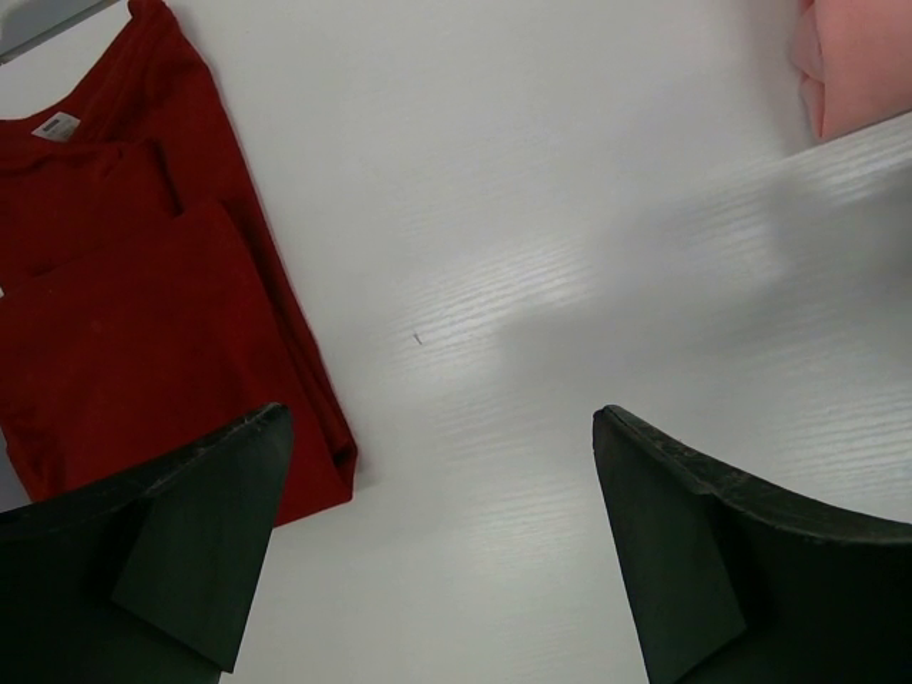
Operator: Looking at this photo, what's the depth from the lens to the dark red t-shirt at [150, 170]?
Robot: 12.5 inches
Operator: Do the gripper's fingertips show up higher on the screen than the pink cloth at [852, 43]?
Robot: No
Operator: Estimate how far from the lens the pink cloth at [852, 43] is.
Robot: 8.3 inches
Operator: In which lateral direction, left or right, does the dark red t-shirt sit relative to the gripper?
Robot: Left
